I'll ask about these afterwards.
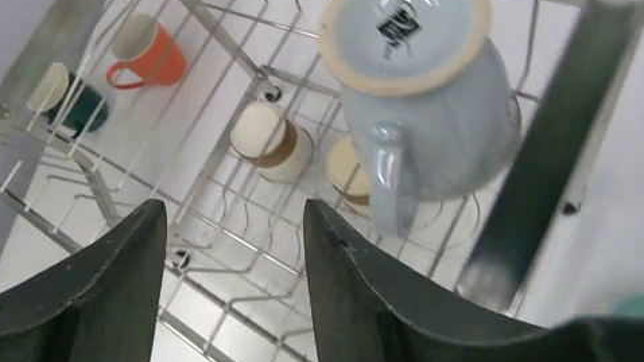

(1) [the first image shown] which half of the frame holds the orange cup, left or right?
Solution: left
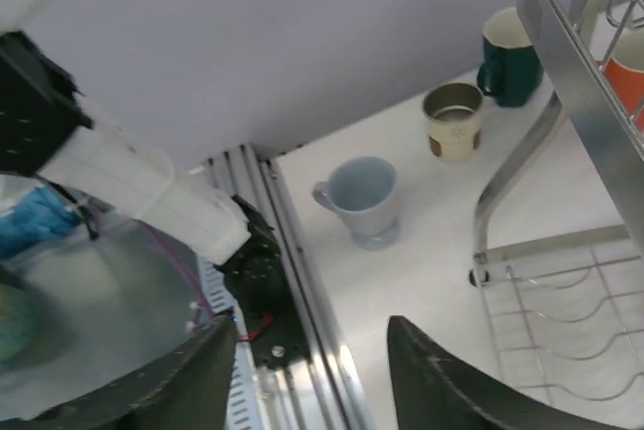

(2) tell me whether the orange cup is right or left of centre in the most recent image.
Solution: right
